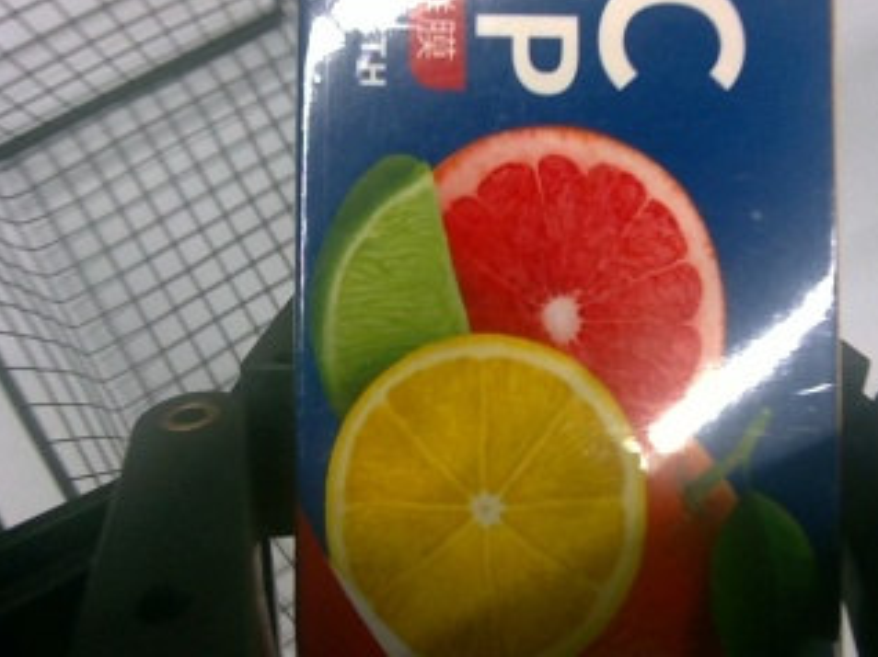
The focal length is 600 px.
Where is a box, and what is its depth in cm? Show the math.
Position in the image: (567, 310)
Opposite edges: (299, 324), (835, 324)
Span in the image = 835 - 299 = 536 px
Actual span ≈ 6.2 cm
Distance = focal length · actual span / span in the image = 600 · 6.2 / 536 = 6.9 cm
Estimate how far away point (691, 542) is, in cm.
6.8
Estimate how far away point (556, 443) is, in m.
0.068
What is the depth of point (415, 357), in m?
0.069
